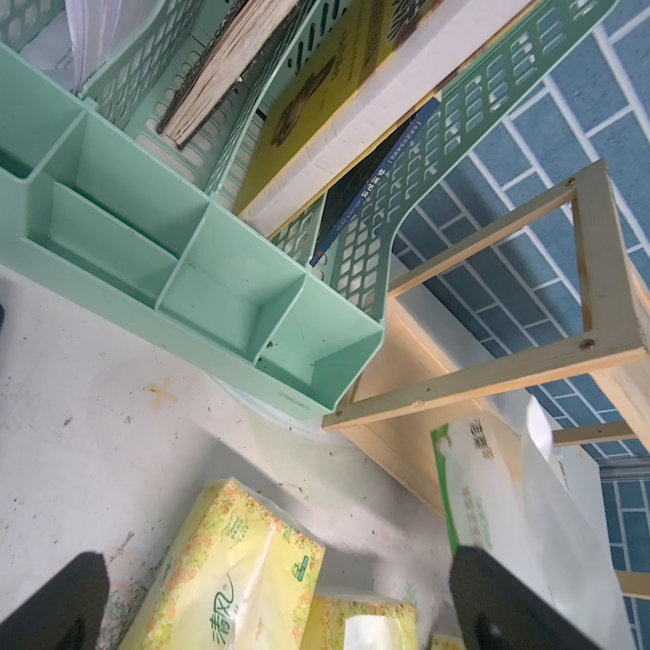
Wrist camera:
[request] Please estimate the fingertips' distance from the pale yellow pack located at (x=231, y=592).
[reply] 15.4 centimeters
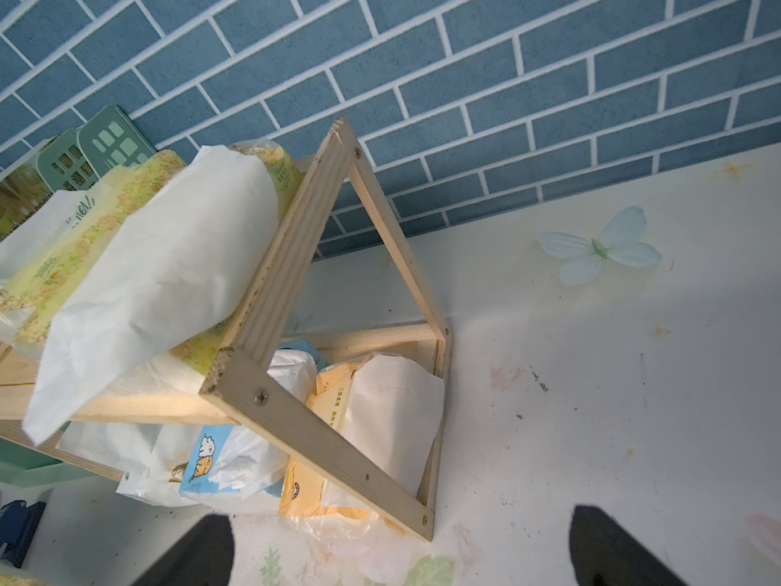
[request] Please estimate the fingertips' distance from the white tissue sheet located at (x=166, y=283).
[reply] 11.0 centimeters
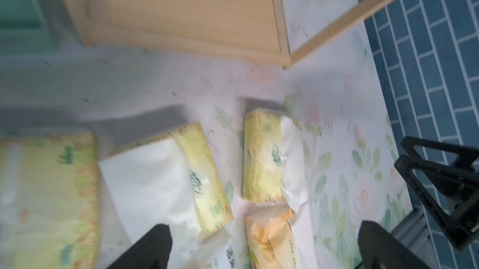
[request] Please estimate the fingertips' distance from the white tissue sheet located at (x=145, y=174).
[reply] 15.4 centimeters
